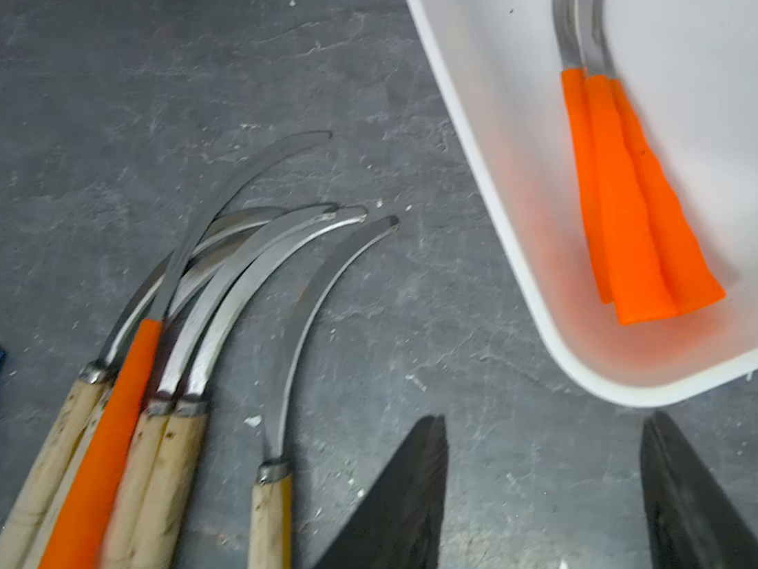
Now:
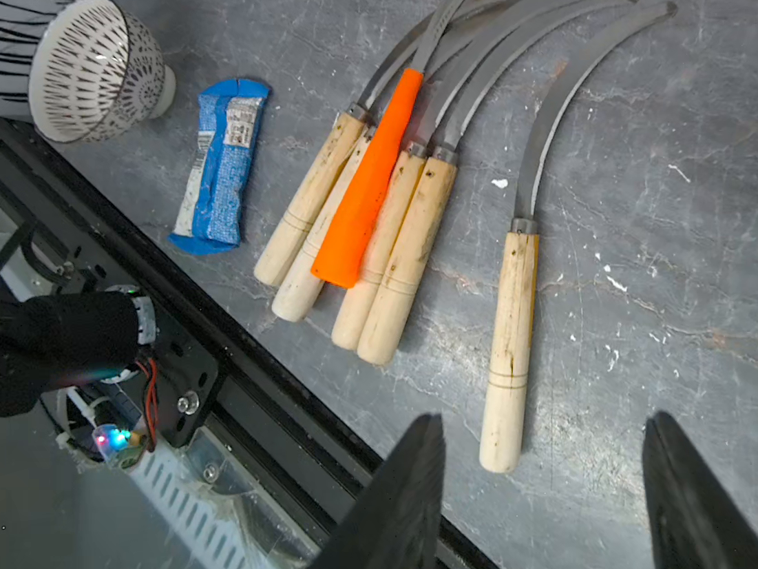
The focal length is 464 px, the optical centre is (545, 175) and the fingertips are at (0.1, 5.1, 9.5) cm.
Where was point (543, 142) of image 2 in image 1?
[286, 374]
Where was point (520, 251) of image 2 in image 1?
[265, 504]
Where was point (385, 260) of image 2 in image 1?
[125, 543]
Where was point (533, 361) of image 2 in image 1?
out of view
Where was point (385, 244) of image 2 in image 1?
[125, 525]
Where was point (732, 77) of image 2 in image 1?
[450, 282]
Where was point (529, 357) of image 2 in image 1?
out of view
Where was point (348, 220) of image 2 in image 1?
[79, 509]
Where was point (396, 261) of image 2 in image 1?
[135, 544]
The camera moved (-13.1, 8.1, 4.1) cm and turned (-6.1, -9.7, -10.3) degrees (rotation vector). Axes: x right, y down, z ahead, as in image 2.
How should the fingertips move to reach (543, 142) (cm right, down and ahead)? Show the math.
Same point in image 1: (286, 374)
Lens distortion: small
With the camera's turn undone = (286, 374) rotated by (6.1, 9.7, 10.3) degrees = (364, 268)
Parallax in x = 364 - 543 = -179 px
Pixels from centre = 364 - 545 = -181 px
Depth = (focal length * move right - pixels from centre * move ahead) / parallax = (464 * (-13.1) - (-181) * 4.1) / (-179) = (-6078.4 - (-742.1)) / (-179) = -5336.3 / (-179) = 29.8 cm
Right of the camera = (x - centre x) * depth / focal length = (543 - 545) * 29.8 / 464 = -0.1 cm
Down from the camera = (y - centre y) * depth / focal length = (142 - 175) * 29.8 / 464 = -2.1 cm
From the fingertips = (right, down, depth) - fingertips = (-0.1, -2.1, 29.8) - (0.1, 5.1, 9.5) = (-0.2, -7.2, 20.3) cm
Would the fingertips close on that exact spot? no
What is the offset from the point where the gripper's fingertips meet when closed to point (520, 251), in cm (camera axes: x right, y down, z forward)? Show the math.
Same point in image 1: (265, 504)
Lens distortion: small
With the camera's turn undone = (265, 504) rotated by (6.1, 9.7, 10.3) degrees = (334, 371)
Parallax in x = 334 - 520 = -186 px
Pixels from centre = 334 - 545 = -211 px
Depth = (focal length * move right - pixels from centre * move ahead) / parallax = (464 * (-13.1) - (-211) * 4.1) / (-186) = (-6078.4 - (-865.1)) / (-186) = -5213.3 / (-186) = 28.0 cm
Right of the camera ~ -1.5 cm
Down from the camera ~ 4.3 cm
From the fingertips = (right, down, depth) - fingertips = (-1.5, 4.3, 28.0) - (0.1, 5.1, 9.5) = (-1.6, -0.8, 18.5) cm
Would the fingertips close on that exact spot? no
